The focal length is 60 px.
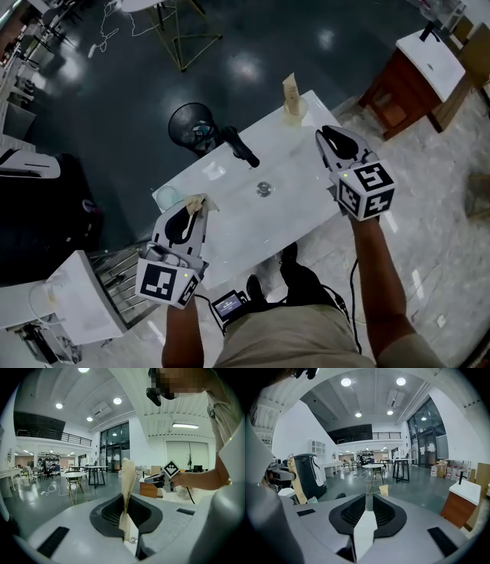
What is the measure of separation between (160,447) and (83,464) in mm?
8283

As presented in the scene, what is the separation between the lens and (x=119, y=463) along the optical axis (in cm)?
509.4

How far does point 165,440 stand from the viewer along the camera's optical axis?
10.178 ft

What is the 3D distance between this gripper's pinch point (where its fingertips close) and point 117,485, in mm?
2264

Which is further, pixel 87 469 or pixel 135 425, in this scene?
pixel 135 425

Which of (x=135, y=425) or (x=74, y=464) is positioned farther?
(x=74, y=464)

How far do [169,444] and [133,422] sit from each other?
122.43 inches

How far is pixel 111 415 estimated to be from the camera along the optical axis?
4.477m

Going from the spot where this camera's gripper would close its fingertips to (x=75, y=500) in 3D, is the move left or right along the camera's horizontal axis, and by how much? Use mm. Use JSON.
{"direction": "left", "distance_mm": 1104}

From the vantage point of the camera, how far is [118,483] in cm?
246.8

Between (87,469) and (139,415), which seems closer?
(139,415)

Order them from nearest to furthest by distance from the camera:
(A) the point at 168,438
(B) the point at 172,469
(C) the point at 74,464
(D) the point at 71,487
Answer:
(B) the point at 172,469 → (D) the point at 71,487 → (A) the point at 168,438 → (C) the point at 74,464

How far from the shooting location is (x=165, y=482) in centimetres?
23.5

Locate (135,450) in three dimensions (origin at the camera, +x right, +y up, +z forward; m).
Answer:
(0.942, 1.040, 4.010)

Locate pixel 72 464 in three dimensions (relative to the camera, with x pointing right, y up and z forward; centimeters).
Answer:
(-803.3, 5.5, 761.4)

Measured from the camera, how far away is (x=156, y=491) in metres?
1.101

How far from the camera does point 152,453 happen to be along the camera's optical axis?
3.544 meters

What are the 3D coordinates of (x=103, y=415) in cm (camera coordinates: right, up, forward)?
(-179.3, 453.3, 414.9)

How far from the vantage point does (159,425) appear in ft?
7.151

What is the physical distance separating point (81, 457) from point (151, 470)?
9.489 metres

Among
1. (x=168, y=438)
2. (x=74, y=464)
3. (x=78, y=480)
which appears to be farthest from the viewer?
(x=74, y=464)

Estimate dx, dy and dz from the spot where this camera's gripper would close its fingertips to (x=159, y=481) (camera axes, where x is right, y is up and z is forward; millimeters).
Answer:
(192, -38, 166)

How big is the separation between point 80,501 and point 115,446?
4835mm

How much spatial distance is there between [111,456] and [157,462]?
154.30 inches

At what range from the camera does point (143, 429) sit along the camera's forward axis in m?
2.338

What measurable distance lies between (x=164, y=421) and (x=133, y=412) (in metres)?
3.013

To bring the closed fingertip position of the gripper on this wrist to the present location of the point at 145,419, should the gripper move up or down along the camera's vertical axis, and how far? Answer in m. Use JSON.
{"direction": "up", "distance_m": 1.733}
